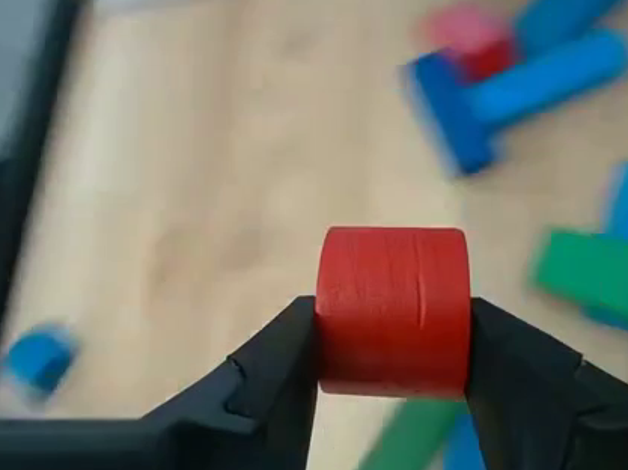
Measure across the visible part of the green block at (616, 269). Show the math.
Actual size ≈ 2.9 cm
Edges: (606, 308), (624, 242)
Size in pixels = √((624 - 606)² + (308 - 242)²) = 68 px
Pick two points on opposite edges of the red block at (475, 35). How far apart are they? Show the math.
Actual size ≈ 3.2 cm
Edges: (451, 59), (496, 17)
Size in pixels = √((496 - 451)² + (59 - 17)²) = 62 px
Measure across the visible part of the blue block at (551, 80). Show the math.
Actual size ≈ 2.6 cm
Edges: (541, 56), (561, 102)
Size in pixels = √((561 - 541)² + (102 - 56)²) = 50 px
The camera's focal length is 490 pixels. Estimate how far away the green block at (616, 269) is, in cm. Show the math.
Depth = focal length · actual size / size in pixels = 490 · 2.9 / 68 = 20.9 cm
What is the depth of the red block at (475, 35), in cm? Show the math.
Depth = focal length · actual size / size in pixels = 490 · 3.2 / 62 = 25.3 cm
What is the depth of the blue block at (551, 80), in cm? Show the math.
Depth = focal length · actual size / size in pixels = 490 · 2.6 / 50 = 25.5 cm
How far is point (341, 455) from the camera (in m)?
0.24
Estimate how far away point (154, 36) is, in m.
0.36
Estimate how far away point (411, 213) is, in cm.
26.3
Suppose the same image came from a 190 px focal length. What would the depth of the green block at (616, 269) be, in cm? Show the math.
Depth = focal length · actual size / size in pixels = 190 · 2.9 / 68 = 8.1 cm
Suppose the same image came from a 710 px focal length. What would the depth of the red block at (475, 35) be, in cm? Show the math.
Depth = focal length · actual size / size in pixels = 710 · 3.2 / 62 = 36.6 cm
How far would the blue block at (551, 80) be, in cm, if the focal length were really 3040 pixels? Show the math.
Depth = focal length · actual size / size in pixels = 3040 · 2.6 / 50 = 158.1 cm
